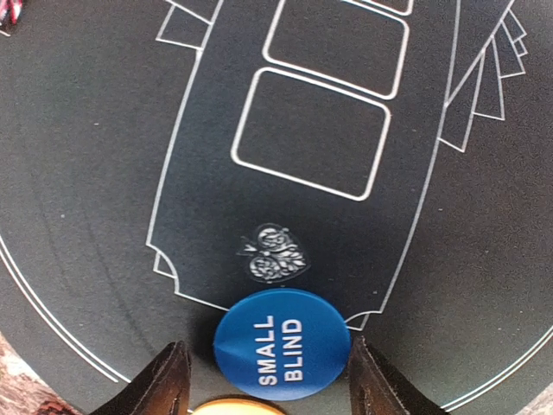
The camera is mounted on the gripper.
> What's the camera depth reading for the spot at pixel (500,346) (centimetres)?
It's 9.9 cm away.
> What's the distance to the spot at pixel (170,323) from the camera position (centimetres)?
About 10.1 cm from the camera.
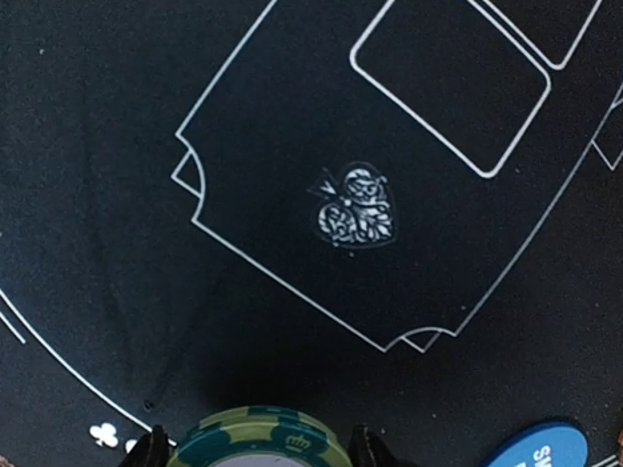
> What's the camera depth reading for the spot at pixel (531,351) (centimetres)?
It's 12.1 cm away.
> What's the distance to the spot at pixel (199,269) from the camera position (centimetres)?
About 10.4 cm from the camera.
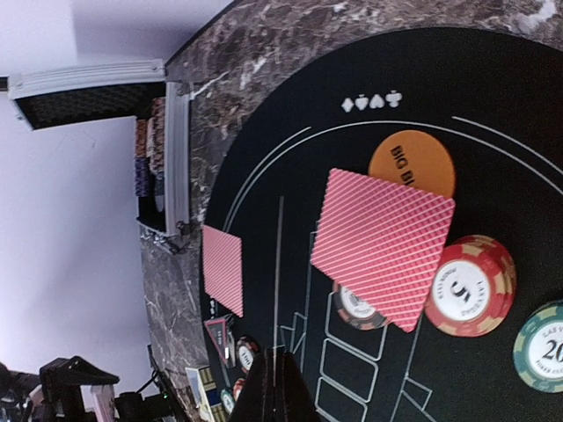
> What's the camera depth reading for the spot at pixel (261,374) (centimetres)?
It's 7.7 cm away.
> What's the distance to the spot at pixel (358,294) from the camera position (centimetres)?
About 15.5 cm from the camera.
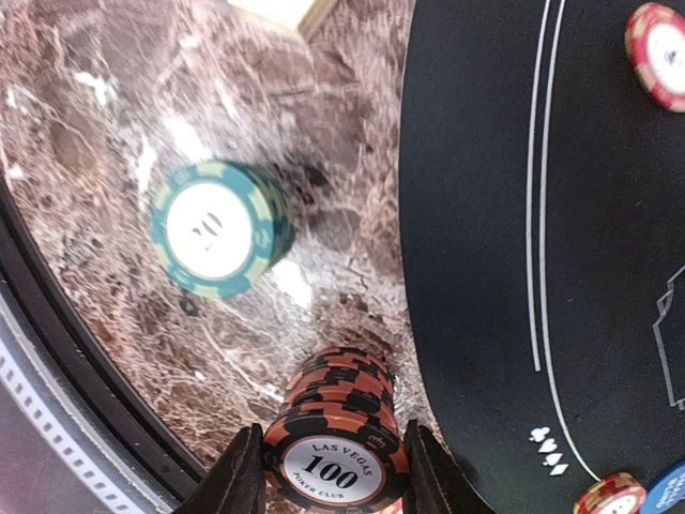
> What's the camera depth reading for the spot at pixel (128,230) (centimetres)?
It's 13.6 cm away.
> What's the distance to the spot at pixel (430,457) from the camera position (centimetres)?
About 7.4 cm from the camera.
